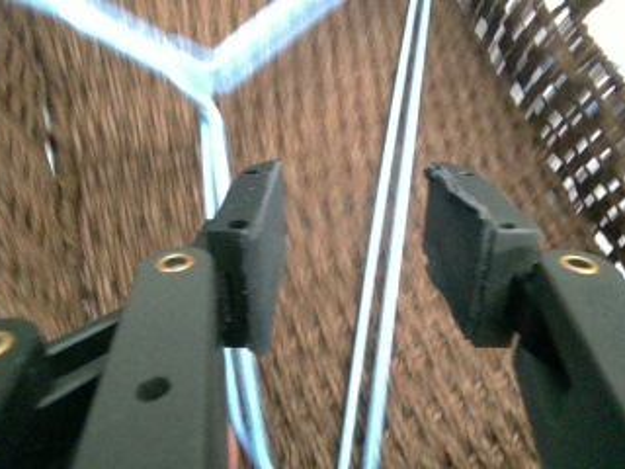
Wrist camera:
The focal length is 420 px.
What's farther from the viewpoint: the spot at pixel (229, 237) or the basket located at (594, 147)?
The basket located at (594, 147) is the farther one.
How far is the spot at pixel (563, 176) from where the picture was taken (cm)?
The spot at pixel (563, 176) sits about 22.7 centimeters away.
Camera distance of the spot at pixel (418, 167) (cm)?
About 22.2 centimeters from the camera.
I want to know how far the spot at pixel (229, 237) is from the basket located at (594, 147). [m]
Estimated: 0.205 meters.
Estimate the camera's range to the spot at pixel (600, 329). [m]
0.059 meters.
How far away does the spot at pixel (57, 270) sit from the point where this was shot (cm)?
The depth is 15.9 centimeters.
